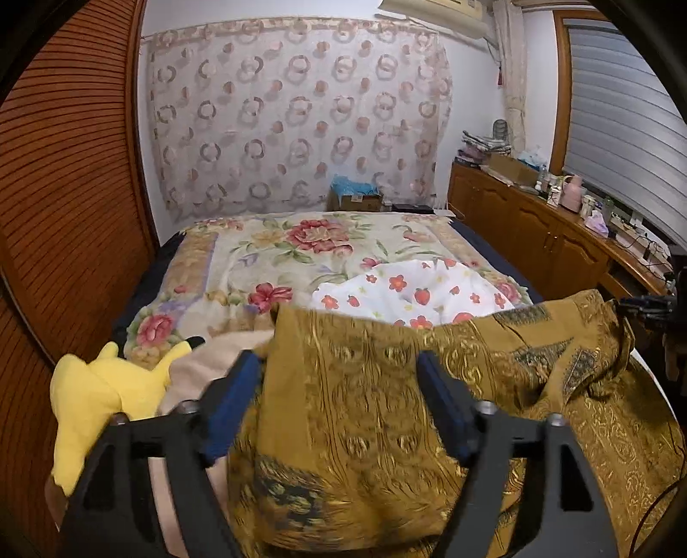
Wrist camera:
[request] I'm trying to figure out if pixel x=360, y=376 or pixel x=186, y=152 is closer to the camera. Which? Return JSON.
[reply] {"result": "pixel x=360, y=376"}
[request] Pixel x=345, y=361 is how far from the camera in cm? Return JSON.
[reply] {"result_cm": 18.5}
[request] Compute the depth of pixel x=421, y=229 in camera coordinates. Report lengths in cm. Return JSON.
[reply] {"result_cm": 116.2}
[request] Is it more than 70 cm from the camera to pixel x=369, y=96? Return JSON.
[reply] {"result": true}
